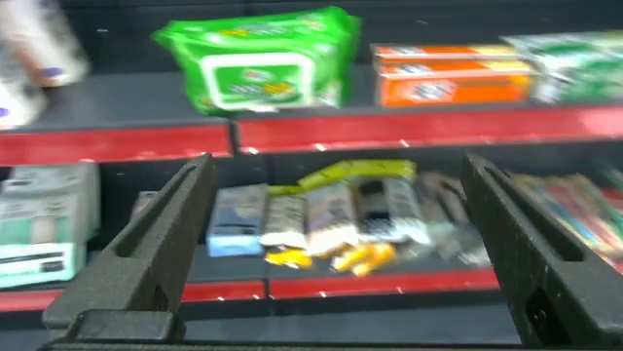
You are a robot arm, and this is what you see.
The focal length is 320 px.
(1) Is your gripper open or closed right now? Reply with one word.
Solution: Open
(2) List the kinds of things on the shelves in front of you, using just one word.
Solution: Packages
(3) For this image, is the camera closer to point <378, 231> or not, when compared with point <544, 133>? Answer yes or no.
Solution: no
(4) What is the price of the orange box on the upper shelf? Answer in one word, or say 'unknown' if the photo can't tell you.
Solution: Unknown
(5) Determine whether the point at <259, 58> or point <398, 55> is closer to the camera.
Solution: point at <259, 58>
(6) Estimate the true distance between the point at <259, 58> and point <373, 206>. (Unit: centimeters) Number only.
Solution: 44.5
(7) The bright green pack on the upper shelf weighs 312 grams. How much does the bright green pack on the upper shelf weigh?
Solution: The bright green pack weighs 312 grams.
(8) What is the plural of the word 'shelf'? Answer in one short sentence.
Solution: The plural of 'shelf' is 'shelves'.
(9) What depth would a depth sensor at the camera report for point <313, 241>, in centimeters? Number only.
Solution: 69.7
